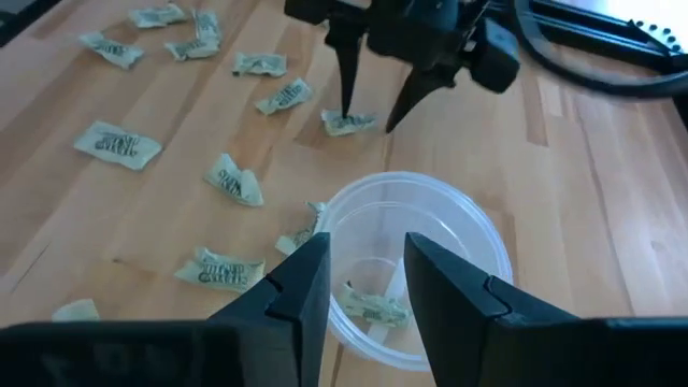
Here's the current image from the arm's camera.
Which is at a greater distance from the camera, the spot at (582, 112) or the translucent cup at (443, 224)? The spot at (582, 112) is more distant.
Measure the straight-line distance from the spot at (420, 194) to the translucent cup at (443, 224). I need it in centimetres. That's roughly 2.6 centimetres.
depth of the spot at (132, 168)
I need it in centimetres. Looks like 27.4 centimetres.
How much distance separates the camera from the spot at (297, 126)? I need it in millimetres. That's 324 millimetres.
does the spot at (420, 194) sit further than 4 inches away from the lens yes
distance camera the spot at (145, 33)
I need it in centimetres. That's 36.0 centimetres.
